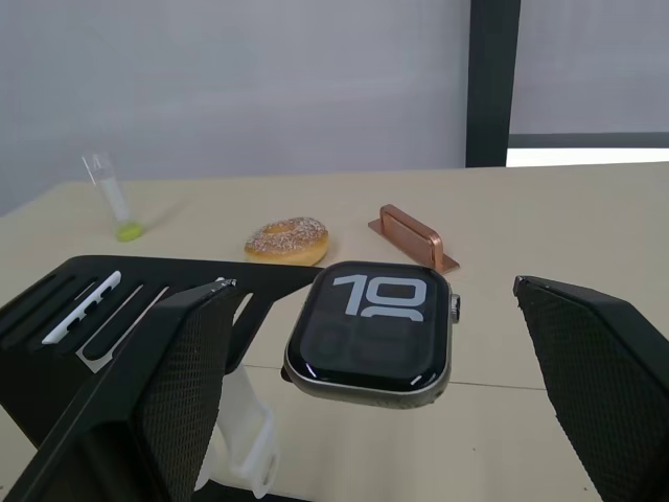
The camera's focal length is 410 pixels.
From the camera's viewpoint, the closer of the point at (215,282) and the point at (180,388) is the point at (180,388).
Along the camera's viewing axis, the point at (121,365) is 6.3 centimetres out.
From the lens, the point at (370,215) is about 52.3 centimetres away.
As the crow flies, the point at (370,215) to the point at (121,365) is 47.1 centimetres.
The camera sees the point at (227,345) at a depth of 9.7 centimetres.
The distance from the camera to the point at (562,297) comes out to 8.4 centimetres.
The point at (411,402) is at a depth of 8.1 centimetres.
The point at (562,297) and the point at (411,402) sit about 3.8 centimetres from each other.
